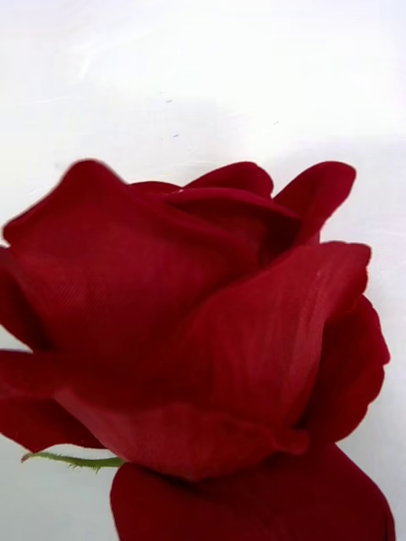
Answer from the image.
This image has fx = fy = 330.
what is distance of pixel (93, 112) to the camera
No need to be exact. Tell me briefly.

The distance between the lens and pixel (93, 112) is 12 centimetres.

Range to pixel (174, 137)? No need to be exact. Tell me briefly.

The estimated depth of pixel (174, 137) from the camera is 12 centimetres.

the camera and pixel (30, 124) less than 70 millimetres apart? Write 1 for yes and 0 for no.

0

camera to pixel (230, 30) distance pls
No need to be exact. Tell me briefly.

Pixel (230, 30) sits 12 centimetres from the camera.

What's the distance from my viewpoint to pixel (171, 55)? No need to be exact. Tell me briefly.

The camera is separated from pixel (171, 55) by 12 centimetres.

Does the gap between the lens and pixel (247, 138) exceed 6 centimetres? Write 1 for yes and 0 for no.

1

